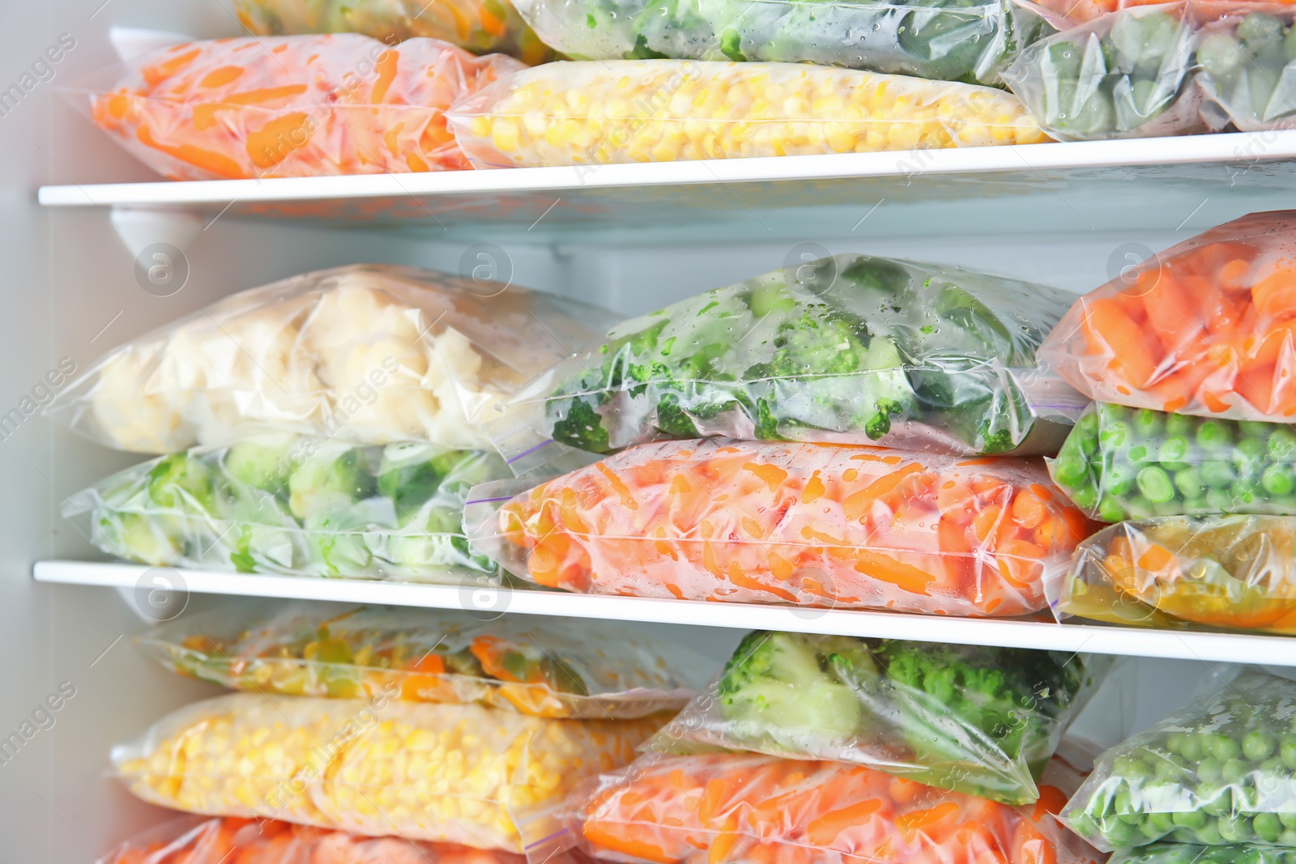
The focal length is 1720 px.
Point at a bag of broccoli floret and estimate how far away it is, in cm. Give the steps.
Location: (814, 364)
Opposite edges: (513, 395), (1042, 338)
Apparent size = sqrt((1042 - 513)^2 + (395 - 338)^2) = 532 px
True size: about 19.9 cm
Distance = focal length * true size / apparent size = 1720 * 19.9 / 532 = 64.3 cm
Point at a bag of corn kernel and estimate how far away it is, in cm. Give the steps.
Location: (721, 112)
Opposite edges: (451, 117), (1032, 117)
Apparent size = 1032 - 451 = 581 px
True size: about 21.7 cm
Distance = focal length * true size / apparent size = 1720 * 21.7 / 581 = 64.2 cm
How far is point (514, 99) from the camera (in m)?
0.673
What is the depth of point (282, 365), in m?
0.720
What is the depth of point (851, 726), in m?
0.647
